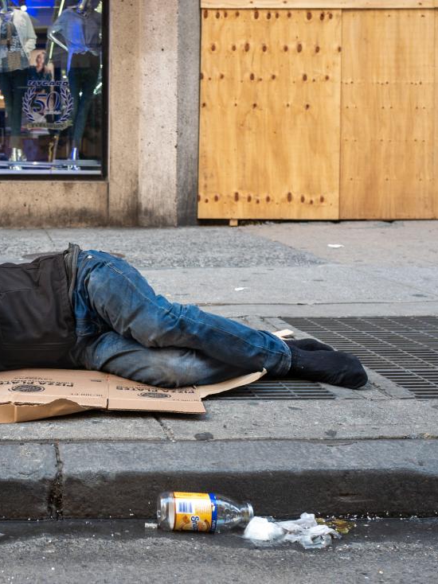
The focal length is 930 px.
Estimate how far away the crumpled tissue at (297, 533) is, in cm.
274.8
